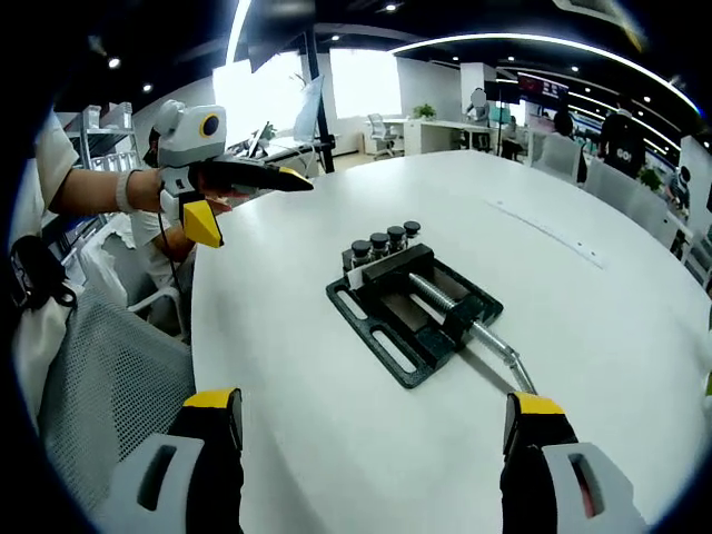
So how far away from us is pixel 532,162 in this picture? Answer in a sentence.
In camera coordinates, pixel 532,162 has a depth of 1573 millimeters.
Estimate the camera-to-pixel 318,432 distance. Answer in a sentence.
Pixel 318,432 sits 153 millimeters from the camera.
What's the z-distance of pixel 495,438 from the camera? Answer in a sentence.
The distance from the camera to pixel 495,438 is 130 millimeters.
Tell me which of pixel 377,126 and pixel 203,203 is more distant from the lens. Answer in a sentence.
Between pixel 203,203 and pixel 377,126, the one that lies farther from the camera is pixel 377,126.
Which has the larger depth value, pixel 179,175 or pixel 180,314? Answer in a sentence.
Between pixel 180,314 and pixel 179,175, the one that lies farther from the camera is pixel 180,314.
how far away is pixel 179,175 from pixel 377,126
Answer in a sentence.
The segment joining pixel 377,126 and pixel 179,175 has a length of 4335 millimeters.
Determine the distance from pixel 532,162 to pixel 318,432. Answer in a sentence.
Pixel 318,432 lies at a distance from pixel 532,162 of about 2435 millimeters.
